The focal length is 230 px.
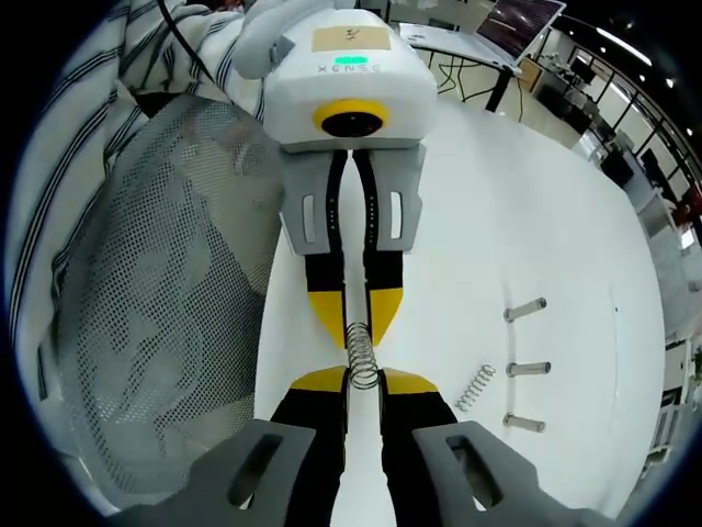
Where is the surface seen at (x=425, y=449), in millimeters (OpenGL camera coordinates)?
(17, -49, -47)

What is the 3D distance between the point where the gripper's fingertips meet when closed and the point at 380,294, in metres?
0.048

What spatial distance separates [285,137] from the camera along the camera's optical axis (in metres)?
0.088

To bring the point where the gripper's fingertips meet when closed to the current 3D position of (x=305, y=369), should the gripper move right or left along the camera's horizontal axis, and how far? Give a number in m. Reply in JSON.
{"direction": "left", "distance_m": 0.053}

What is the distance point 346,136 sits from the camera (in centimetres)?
8.0

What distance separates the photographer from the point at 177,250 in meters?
0.163

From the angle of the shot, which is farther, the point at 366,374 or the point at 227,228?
the point at 227,228

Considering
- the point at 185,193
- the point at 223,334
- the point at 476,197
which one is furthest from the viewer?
the point at 476,197

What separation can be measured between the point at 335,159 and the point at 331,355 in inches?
6.36

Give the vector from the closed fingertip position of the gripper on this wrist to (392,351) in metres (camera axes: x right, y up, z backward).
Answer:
(0.026, -0.015, -0.079)

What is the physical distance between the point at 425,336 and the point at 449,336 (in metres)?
0.026

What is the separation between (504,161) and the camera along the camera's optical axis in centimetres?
32.9

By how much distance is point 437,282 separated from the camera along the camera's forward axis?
0.764ft

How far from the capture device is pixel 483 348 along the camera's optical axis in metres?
0.207

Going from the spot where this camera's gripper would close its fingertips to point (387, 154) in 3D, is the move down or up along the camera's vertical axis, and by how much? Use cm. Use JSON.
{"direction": "up", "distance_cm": 12.4}

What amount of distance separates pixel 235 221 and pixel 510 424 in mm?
367

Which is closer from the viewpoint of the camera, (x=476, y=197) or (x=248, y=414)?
(x=248, y=414)

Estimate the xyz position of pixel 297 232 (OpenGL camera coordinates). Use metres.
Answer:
(-0.035, 0.020, -0.127)

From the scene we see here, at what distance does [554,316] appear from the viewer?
8.76 inches

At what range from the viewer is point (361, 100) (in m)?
0.059

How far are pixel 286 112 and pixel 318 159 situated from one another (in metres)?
0.050

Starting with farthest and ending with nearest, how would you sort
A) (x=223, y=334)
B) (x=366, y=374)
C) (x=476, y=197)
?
(x=476, y=197) > (x=223, y=334) > (x=366, y=374)

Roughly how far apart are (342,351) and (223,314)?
5.02 inches

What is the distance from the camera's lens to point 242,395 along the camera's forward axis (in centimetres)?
20.6

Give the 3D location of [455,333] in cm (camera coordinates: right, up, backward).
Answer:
(9.6, -6.5, -21.3)

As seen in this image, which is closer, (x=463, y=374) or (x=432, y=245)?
(x=463, y=374)

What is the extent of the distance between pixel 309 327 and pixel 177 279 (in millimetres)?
134
